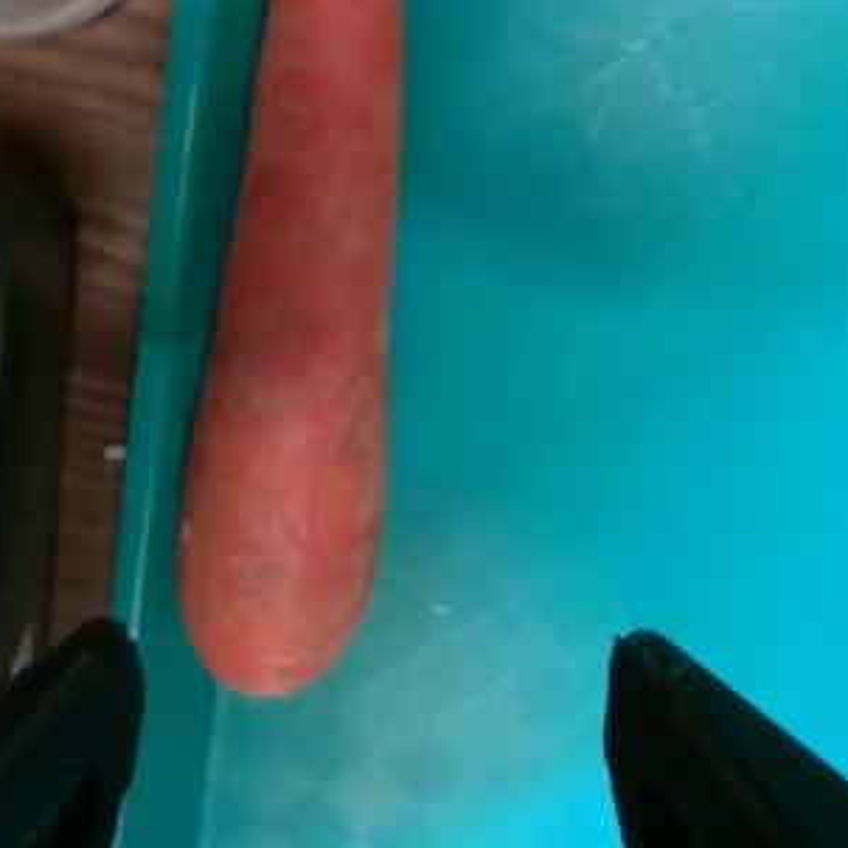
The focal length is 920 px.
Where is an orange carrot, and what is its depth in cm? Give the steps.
Location: (282, 523)
Endpoints: (230, 255), (392, 274)
Size in the image = √((392 − 230)² + (274 − 255)²) = 163 px
Real size ≈ 2.2 cm
Depth = focal length × real size / size in the image = 920 × 2.2 / 163 = 12.4 cm
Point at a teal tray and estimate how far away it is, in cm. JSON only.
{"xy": [832, 332], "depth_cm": 13.8}
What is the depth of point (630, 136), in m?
0.13
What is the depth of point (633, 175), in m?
0.13
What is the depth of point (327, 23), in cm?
11.6
